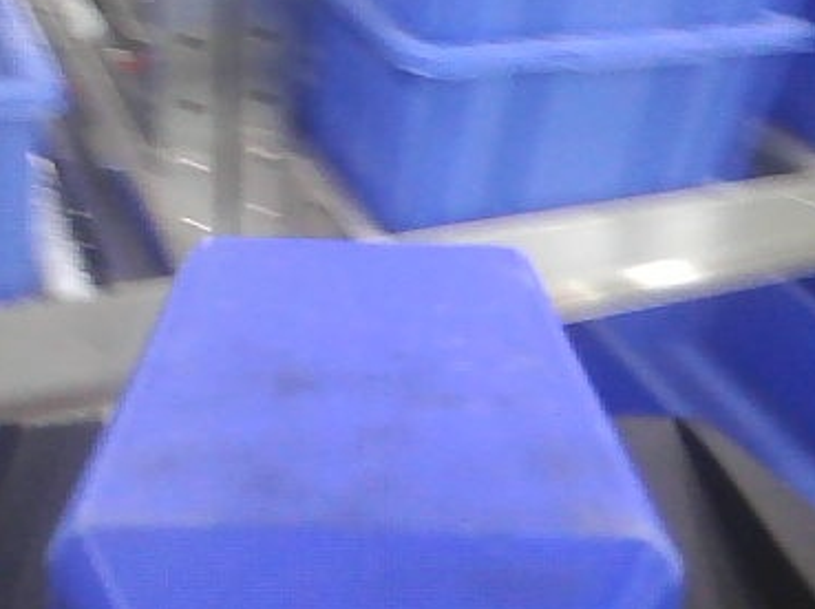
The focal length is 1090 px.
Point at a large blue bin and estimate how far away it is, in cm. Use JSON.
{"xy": [361, 532], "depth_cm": 7.5}
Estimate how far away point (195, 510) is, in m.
0.08
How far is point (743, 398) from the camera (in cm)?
152.4
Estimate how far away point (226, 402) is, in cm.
8.9
